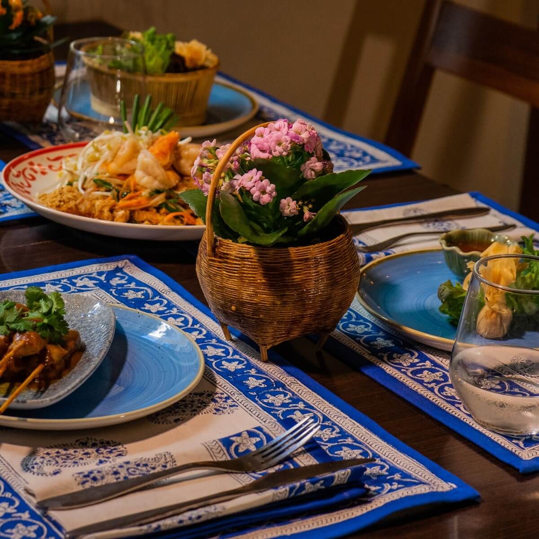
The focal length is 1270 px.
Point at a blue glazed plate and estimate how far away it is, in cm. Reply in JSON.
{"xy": [217, 116], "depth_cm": 156.3}
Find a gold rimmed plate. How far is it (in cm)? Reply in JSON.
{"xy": [409, 295], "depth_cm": 108.6}
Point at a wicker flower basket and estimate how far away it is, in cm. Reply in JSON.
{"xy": [276, 280], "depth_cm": 95.9}
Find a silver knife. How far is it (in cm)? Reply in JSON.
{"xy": [422, 218], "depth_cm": 128.3}
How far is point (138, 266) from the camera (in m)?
1.12
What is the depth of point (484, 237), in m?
1.15
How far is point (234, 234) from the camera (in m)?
0.98
